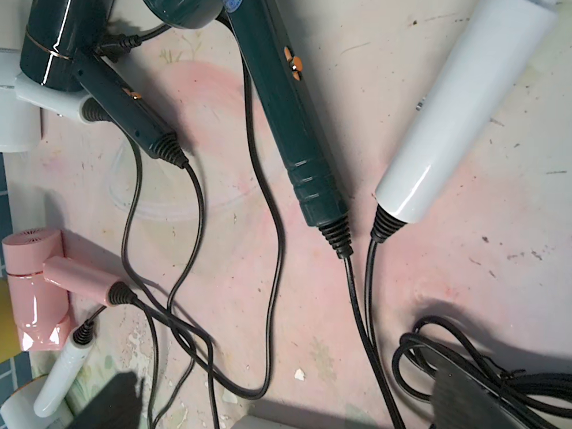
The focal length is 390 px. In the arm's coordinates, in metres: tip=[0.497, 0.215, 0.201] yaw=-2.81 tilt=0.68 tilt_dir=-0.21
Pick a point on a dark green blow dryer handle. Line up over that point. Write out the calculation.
Dark green blow dryer handle: pixel (257, 23)
Spot straight below the gripper: (443, 216)
Gap right in the picture ≈ -0.114 m
Gap up in the picture ≈ 0.114 m
Picture right, in the arm's axes = (cos(yaw), sin(yaw)) = (cos(-2.81), sin(-2.81)) = (-0.946, -0.326)
Picture up, in the arm's axes = (-sin(yaw), cos(yaw)) = (0.326, -0.946)
Move = gap right × picture right + gap up × picture up = -0.114 × (-0.946, -0.326) + 0.114 × (0.326, -0.946) = (0.145, -0.071) m
Target = tip + move = (0.497, 0.215) + (0.145, -0.071) = (0.642, 0.144) m
Length of the move = √(0.145² + (-0.071)²) = 0.161 m
Lined up before the move (within 0.02 m)? 0.161 ≥ 0.02, so no
